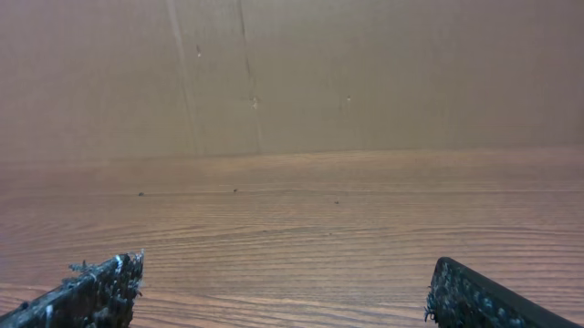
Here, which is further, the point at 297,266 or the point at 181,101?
the point at 181,101

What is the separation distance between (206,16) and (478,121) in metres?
0.559

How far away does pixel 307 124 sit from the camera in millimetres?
616

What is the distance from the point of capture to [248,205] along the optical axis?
1.553ft

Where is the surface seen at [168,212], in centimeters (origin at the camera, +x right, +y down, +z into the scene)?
(-19.6, 8.2, 47.9)

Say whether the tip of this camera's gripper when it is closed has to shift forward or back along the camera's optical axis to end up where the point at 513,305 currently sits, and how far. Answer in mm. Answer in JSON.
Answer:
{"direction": "back", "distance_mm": 32}

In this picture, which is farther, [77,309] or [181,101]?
[181,101]

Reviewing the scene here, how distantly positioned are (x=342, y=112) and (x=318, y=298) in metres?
0.387

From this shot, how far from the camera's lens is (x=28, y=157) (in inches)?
29.64

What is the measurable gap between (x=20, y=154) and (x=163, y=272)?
686 mm

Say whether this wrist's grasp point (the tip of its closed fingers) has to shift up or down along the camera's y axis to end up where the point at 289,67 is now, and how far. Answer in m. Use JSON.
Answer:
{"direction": "up", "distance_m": 0.219}

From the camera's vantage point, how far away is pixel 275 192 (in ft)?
1.641

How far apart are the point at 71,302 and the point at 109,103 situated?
711 mm

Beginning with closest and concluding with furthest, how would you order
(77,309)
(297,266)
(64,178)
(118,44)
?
(77,309), (297,266), (118,44), (64,178)

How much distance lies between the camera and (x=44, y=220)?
1.639 ft

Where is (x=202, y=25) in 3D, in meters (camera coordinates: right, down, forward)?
(-0.168, -0.263, 0.568)

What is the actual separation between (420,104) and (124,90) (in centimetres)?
61.8

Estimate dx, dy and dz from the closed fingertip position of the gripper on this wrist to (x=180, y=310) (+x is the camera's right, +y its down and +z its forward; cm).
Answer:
(-11.4, 11.9, 21.2)

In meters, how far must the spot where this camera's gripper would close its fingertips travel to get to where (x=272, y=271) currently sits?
0.265

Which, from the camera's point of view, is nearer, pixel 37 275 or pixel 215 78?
pixel 37 275

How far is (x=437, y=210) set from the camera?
1.345 ft

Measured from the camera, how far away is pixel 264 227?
1.369 ft

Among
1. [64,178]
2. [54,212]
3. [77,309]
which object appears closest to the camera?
[77,309]

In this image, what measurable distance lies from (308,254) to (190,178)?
325 millimetres

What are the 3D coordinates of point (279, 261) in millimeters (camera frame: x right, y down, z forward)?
(-12, 118, 355)

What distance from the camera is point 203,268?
1.173 ft

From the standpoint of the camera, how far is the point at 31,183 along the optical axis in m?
0.642
